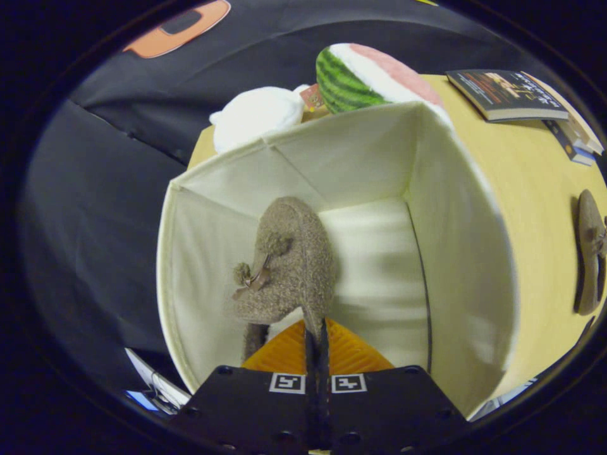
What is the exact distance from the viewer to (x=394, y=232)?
0.712 ft

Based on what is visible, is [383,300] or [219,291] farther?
[383,300]

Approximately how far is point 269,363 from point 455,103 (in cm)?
49.2

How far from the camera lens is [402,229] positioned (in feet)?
0.701

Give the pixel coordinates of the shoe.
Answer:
(291,258)

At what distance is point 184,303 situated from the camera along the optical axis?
0.418 ft

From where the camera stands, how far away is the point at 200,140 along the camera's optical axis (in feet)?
1.582

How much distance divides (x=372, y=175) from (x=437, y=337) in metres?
0.198

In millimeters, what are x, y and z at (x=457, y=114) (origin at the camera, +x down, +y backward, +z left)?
(-238, -226, -266)

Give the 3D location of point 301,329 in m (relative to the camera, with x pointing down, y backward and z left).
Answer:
(0.075, -0.116, 0.003)

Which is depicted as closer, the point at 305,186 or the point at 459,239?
the point at 459,239

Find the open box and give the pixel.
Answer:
[463, 252]

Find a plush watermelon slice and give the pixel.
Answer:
[356,75]

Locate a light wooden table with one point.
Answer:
(540,208)

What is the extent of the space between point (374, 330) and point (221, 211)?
22.2 centimetres

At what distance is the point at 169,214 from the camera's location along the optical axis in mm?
138

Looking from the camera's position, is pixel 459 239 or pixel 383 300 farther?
pixel 383 300

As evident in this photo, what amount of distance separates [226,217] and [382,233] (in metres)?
0.171

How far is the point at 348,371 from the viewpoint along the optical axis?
6.8 centimetres

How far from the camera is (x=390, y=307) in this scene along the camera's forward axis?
0.196 meters

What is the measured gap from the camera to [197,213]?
162 millimetres
